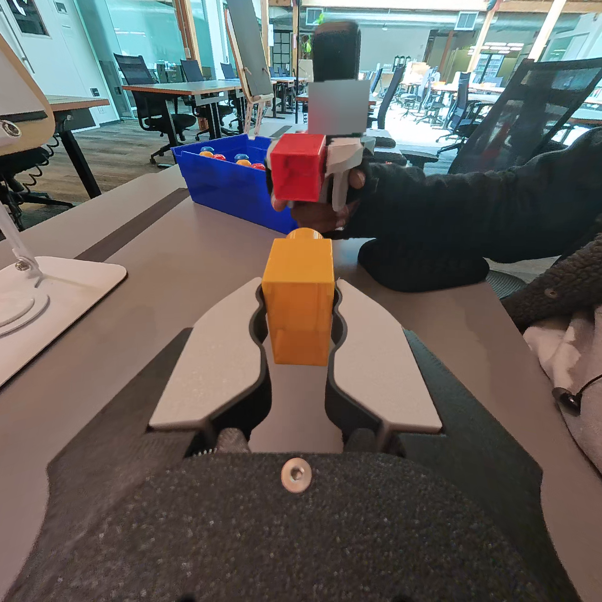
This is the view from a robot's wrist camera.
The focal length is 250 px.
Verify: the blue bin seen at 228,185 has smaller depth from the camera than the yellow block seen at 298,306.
No

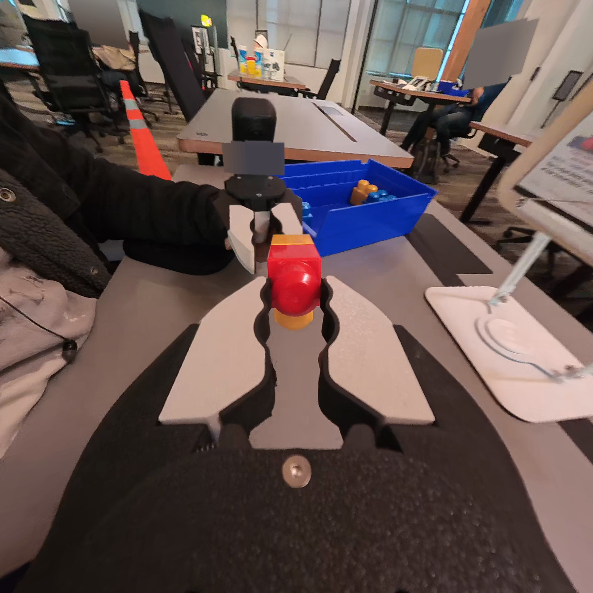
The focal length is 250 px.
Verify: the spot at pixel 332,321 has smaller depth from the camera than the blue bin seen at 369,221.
Yes

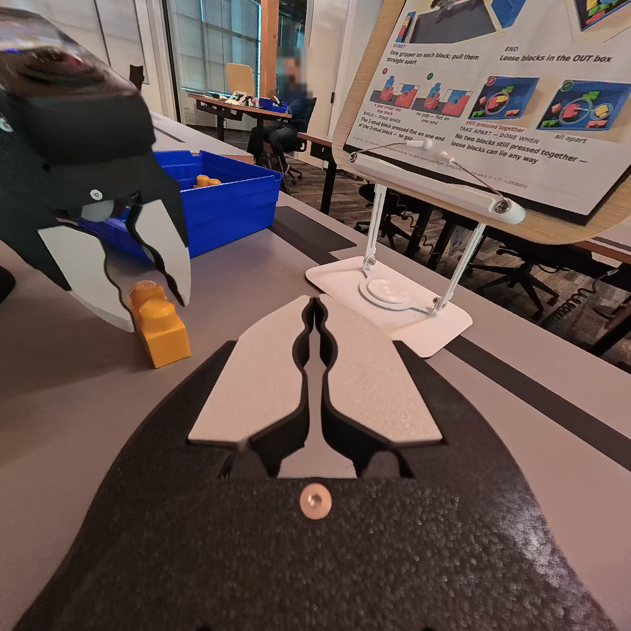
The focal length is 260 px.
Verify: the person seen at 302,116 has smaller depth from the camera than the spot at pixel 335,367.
No

